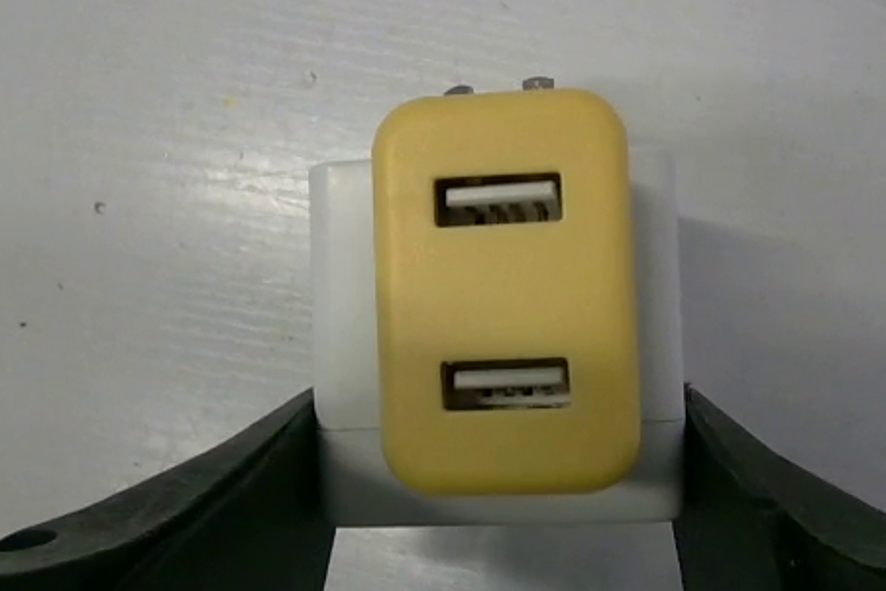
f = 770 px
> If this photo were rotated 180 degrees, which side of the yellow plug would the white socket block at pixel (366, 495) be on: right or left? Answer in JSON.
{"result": "right"}
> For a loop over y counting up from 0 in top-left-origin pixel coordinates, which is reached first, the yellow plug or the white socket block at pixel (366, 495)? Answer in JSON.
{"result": "the yellow plug"}
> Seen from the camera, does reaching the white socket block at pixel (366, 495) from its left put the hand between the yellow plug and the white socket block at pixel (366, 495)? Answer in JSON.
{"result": "no"}
